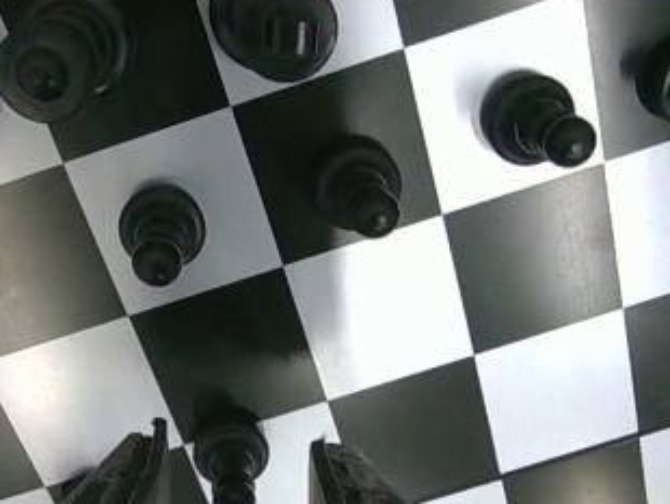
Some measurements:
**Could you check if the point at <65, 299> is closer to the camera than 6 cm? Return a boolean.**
False

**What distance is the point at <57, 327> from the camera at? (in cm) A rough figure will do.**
Approximately 16 cm.

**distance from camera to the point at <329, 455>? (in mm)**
Approximately 128 mm.

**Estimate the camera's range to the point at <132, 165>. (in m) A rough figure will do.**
Approximately 0.15 m.

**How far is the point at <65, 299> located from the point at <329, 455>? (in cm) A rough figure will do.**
Approximately 6 cm.

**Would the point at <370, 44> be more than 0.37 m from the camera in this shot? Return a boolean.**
False

